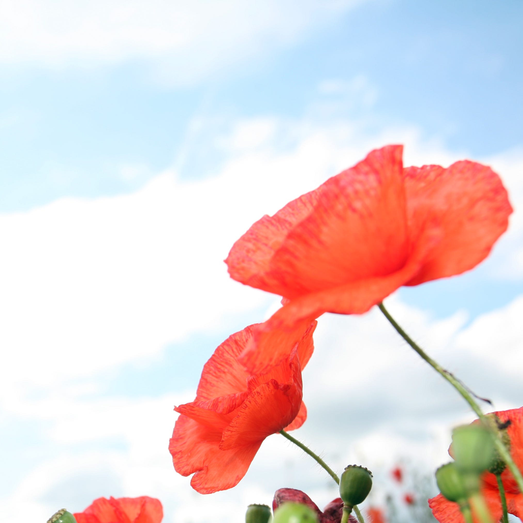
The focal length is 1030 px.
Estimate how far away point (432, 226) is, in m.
0.295
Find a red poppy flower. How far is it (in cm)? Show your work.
Pixel: (365, 241)
Edge pixels: (245, 284), (501, 180)
Span in the image = √((501 − 245)² + (284 − 180)²) = 276 px
True span ≈ 7.9 cm
Depth = focal length × true span / span in the image = 1030 × 7.9 / 276 = 29.5 cm
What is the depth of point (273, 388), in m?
0.349
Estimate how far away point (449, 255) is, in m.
0.292
